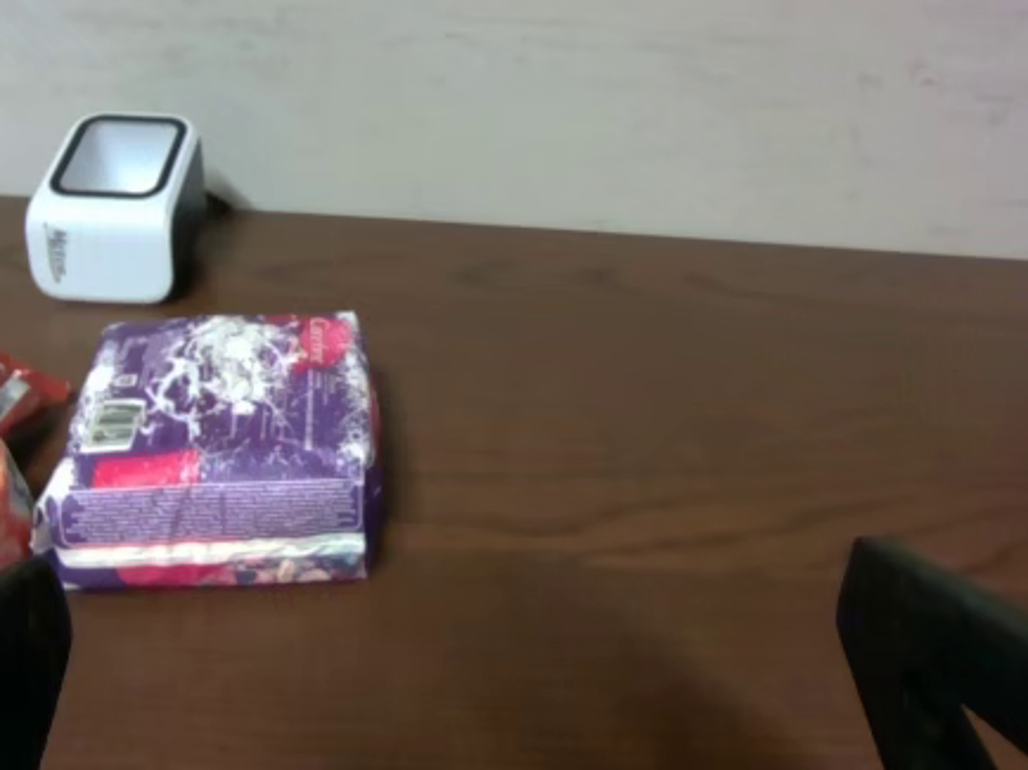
With only the camera's flash lighting them and equally reflective surfaces, which should I tell someone will look dimmer, the purple snack pack or the white barcode scanner?
the white barcode scanner
Does the purple snack pack lie within pixel columns width / 2 to width?
no
In image coordinates where y increases downward, which object has the bigger y value: the purple snack pack or the white barcode scanner?
the purple snack pack
